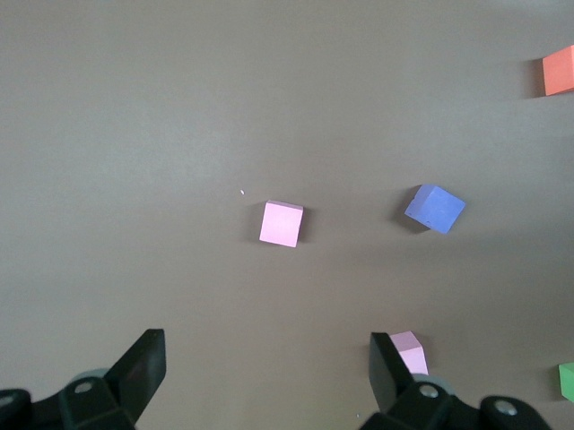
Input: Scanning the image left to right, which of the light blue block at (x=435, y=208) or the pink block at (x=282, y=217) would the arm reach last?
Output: the light blue block
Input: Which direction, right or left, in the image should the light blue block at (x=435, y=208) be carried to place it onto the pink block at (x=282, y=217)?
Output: left
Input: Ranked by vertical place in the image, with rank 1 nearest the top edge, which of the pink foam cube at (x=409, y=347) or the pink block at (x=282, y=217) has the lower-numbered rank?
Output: the pink block
